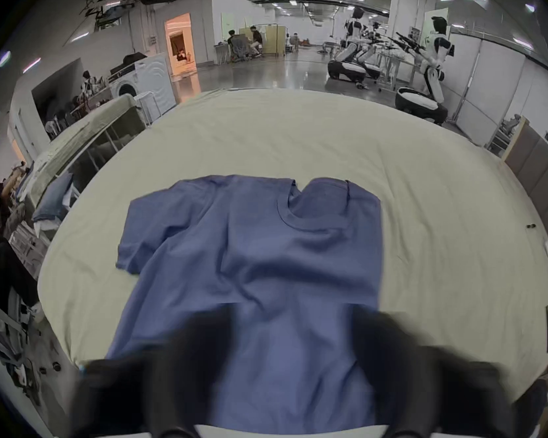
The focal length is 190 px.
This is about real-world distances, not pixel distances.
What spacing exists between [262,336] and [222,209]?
0.637ft

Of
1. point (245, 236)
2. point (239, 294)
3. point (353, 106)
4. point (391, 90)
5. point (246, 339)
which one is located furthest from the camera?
point (391, 90)

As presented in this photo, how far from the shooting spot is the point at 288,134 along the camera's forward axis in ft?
1.513

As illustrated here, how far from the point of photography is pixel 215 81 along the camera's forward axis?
3.287m

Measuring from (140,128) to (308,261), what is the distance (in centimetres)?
199.3

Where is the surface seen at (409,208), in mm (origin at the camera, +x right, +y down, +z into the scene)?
(258, -22, 295)

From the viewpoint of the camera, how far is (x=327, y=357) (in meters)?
0.162

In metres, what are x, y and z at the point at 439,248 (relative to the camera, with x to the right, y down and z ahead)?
(0.289, 0.050, 0.239)

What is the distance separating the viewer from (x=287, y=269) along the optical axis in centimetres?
22.1

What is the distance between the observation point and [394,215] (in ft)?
0.940

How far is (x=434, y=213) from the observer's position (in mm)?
286

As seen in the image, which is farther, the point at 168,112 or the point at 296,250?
the point at 168,112

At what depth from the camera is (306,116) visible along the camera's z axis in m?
0.539

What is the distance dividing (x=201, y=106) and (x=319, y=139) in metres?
0.575

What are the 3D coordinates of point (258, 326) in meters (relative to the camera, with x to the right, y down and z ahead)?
(-0.019, 0.119, 0.186)

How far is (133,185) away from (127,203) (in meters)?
0.063

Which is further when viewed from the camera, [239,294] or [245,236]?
[245,236]

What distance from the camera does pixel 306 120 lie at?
521mm

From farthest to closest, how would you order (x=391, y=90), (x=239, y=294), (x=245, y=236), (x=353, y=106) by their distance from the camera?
(x=391, y=90) → (x=353, y=106) → (x=245, y=236) → (x=239, y=294)

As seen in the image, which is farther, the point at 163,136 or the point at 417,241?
the point at 163,136

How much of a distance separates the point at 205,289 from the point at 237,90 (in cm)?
94.2

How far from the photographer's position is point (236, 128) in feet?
1.641
